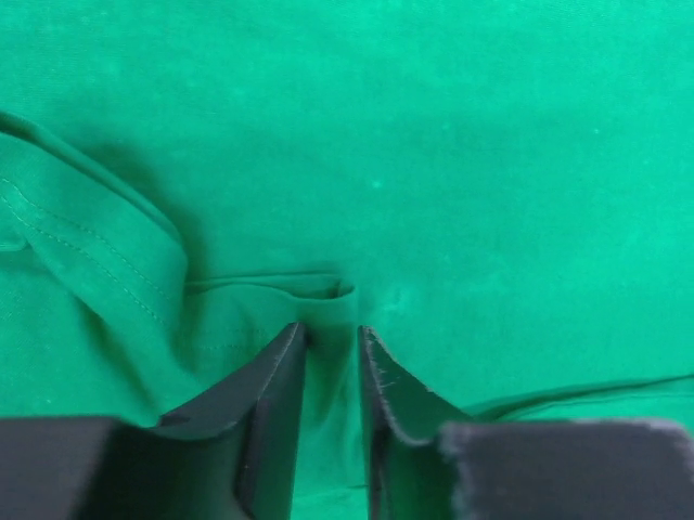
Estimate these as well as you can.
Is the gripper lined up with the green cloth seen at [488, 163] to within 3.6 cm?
no
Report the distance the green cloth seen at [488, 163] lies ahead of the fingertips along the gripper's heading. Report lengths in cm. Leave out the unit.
6.2
